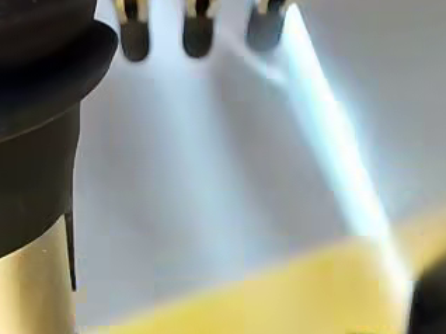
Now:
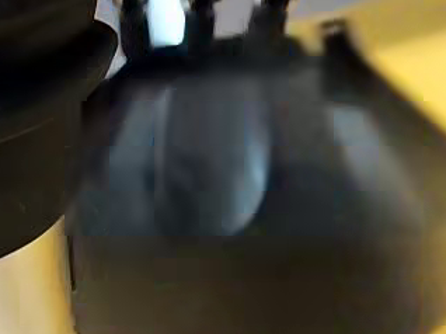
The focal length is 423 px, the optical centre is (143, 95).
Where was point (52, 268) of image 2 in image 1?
on the gripper
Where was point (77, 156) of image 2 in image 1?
on the gripper
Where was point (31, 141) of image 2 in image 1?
on the gripper
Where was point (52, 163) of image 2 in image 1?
on the gripper
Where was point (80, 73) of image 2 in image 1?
on the gripper
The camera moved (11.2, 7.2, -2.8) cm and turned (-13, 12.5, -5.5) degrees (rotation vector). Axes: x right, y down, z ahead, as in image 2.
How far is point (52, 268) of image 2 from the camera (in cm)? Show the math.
Same point in image 1: it moves with the camera, so can't triangulate
Depth ≈ 8.2 cm
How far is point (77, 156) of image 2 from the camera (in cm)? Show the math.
Same point in image 1: it moves with the camera, so can't triangulate
Depth ≈ 7.9 cm
